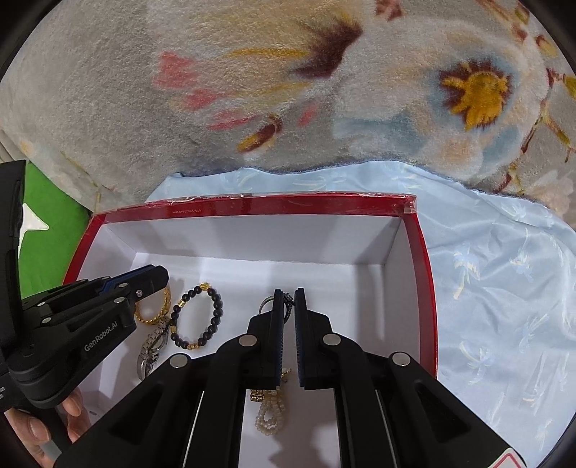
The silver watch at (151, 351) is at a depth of 0.179 metres.
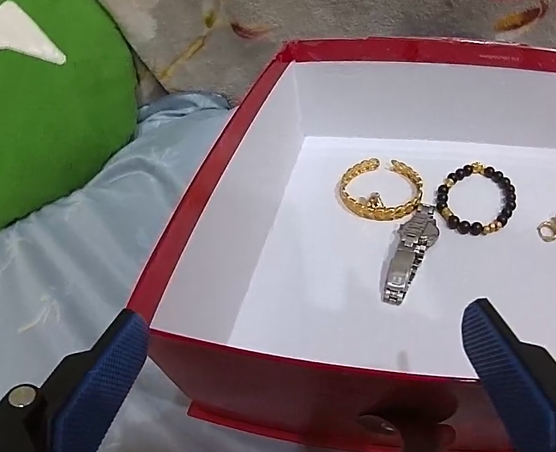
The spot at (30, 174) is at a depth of 0.329 metres.
